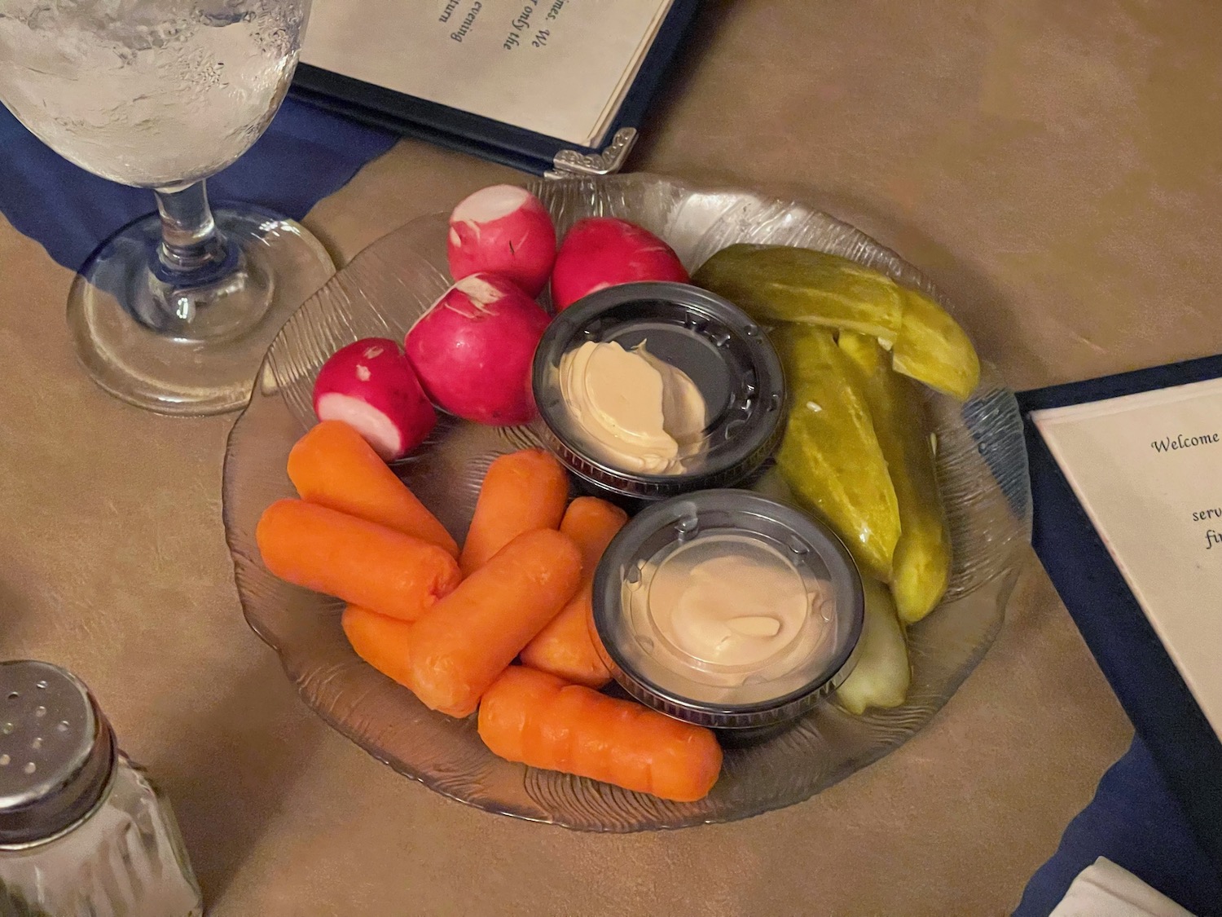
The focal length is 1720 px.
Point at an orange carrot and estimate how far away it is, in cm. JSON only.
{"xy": [596, 736], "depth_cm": 39.3}
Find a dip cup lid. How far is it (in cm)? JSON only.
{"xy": [701, 677], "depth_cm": 39.6}
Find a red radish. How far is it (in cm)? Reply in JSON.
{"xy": [479, 350], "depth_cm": 44.4}
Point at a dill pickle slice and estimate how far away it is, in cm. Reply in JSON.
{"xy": [908, 481], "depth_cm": 43.0}
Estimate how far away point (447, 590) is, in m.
0.410
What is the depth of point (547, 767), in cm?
39.8
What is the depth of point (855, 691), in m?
0.408
